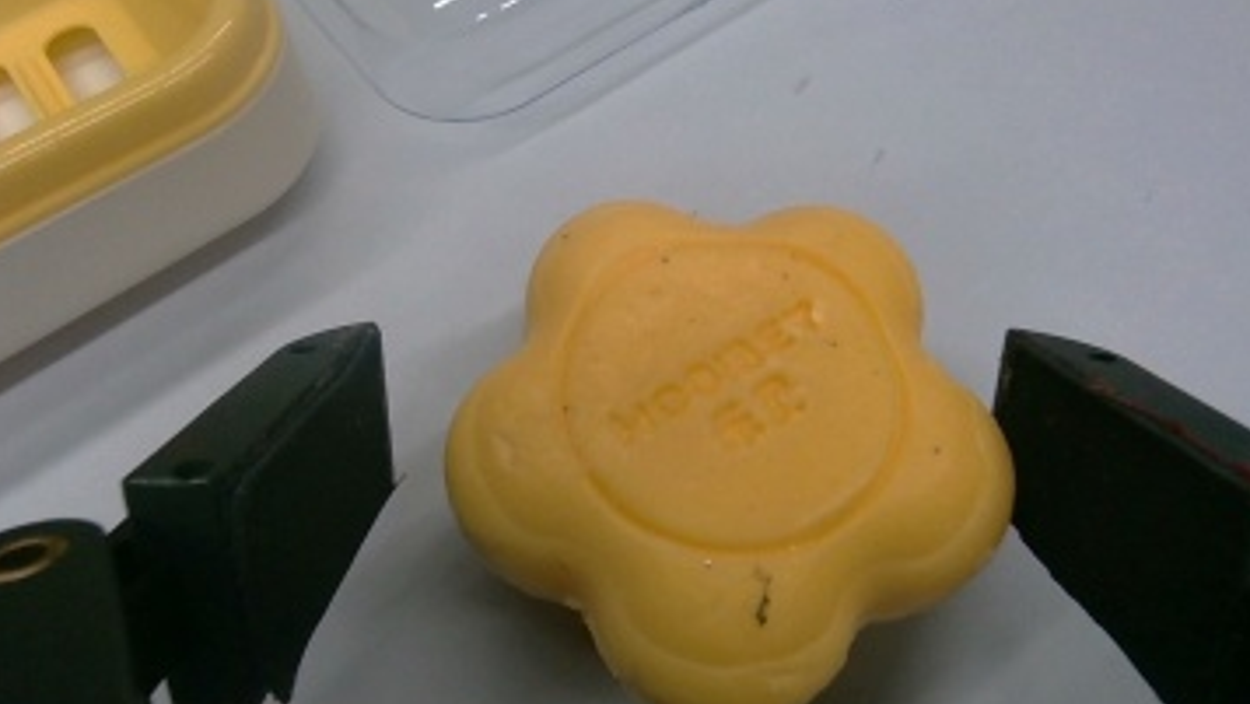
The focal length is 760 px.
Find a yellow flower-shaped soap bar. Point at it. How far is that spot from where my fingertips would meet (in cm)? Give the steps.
Where the fingertips would meet: at (677, 373), depth ≈ 11.4 cm
Yellow flower-shaped soap bar: at (733, 481), depth ≈ 7.8 cm
Ahead = object depth − fingertip depth = 7.8 − 11.4 = -3.6 cm
Right of the fingertips ≈ 0.3 cm
Down from the fingertips ≈ 0.9 cm
Straight-line distance = √(ahead² + right² + down²) = √((-3.6)² + 0.3² + 0.9²) = 3.7 cm
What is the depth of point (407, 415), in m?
0.120
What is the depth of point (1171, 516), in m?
0.066
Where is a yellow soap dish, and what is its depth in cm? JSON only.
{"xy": [96, 120], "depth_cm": 10.3}
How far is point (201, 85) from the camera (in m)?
0.108
